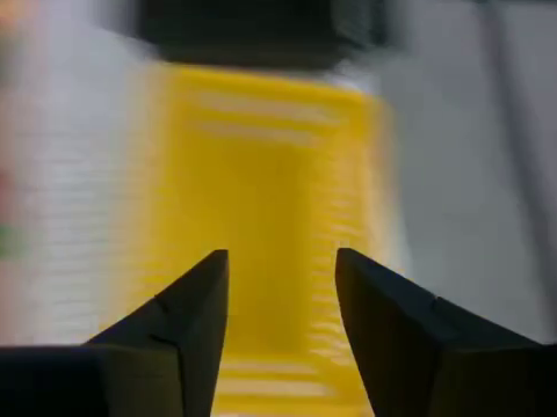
Need depth of pixel (8, 104) from the camera. In cm, please. -> Approx. 34.9 cm.
How far off is pixel (38, 153) from whoever took this picture, in cm? -> Approx. 34.6 cm.
Estimate the distance between the camera and pixel (351, 300). In cm, please. -> Approx. 9.6 cm.
pixel (72, 247) or pixel (530, 211) nearer to camera -> Pixel (72, 247).
